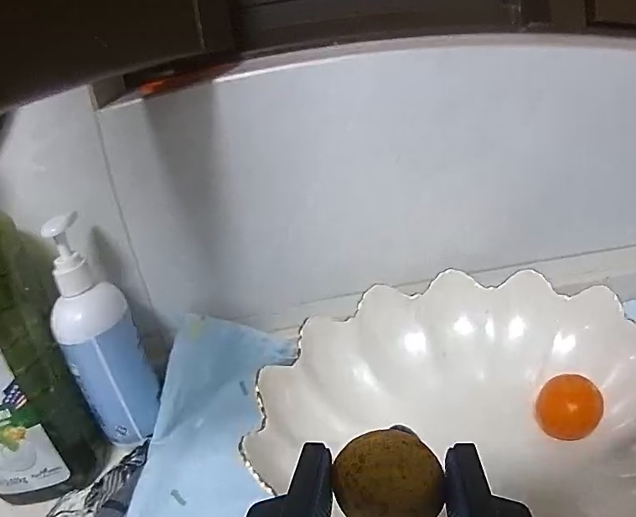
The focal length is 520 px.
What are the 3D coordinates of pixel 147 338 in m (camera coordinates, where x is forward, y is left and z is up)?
(0.412, 0.144, -0.063)

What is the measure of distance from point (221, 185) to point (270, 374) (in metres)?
0.140

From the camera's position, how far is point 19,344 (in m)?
0.296

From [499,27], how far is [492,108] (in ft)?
0.403

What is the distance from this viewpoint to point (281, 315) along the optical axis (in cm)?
41.5

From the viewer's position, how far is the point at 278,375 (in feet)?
1.057

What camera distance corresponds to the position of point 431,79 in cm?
34.7

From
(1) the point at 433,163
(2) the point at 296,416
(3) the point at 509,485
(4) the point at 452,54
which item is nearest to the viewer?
(3) the point at 509,485

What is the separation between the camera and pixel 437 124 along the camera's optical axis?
0.361 metres

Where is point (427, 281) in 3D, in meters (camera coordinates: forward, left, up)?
(0.414, -0.089, -0.019)

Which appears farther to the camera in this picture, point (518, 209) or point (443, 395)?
point (518, 209)

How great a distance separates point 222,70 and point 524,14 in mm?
294

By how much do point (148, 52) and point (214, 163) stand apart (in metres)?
0.126

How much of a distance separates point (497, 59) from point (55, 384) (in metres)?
0.390

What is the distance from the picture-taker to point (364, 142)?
14.30 inches

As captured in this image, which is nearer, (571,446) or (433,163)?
(571,446)

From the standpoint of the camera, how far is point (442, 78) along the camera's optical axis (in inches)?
13.65

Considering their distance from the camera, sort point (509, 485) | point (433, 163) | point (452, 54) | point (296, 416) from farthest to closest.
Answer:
point (433, 163) > point (452, 54) > point (296, 416) > point (509, 485)

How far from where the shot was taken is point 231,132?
0.353 meters

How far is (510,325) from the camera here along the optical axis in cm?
37.0

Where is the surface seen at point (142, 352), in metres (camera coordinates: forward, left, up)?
(0.365, 0.133, -0.066)

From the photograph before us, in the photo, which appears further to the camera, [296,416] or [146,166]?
[146,166]

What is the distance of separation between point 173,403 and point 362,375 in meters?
0.147
